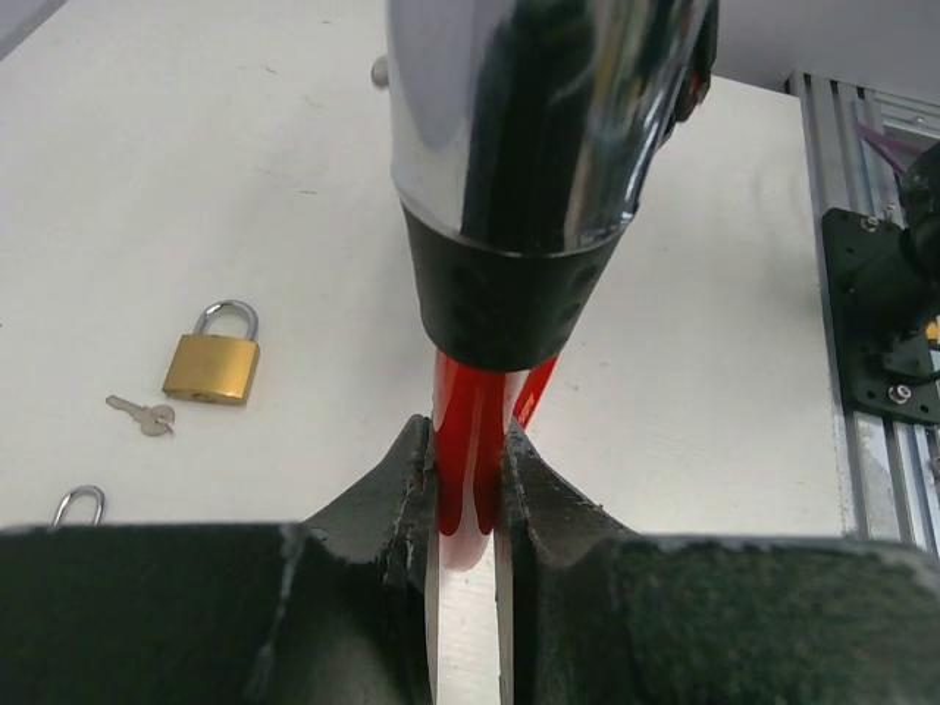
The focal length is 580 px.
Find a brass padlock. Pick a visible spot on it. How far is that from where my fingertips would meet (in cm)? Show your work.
Where the fingertips would meet: at (471, 428), depth ≈ 14.9 cm
Brass padlock: at (213, 366), depth ≈ 34.8 cm
Forward = object depth − fingertip depth = 34.8 − 14.9 = 19.9 cm
Right of the fingertips ≈ -15.6 cm
Down from the fingertips ≈ -1.3 cm
Straight-line distance = √(forward² + right² + down²) = √(19.9² + (-15.6)² + (-1.3)²) = 25.3 cm
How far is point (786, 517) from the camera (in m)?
0.362
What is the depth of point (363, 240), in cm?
42.7
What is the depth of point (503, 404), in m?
0.097
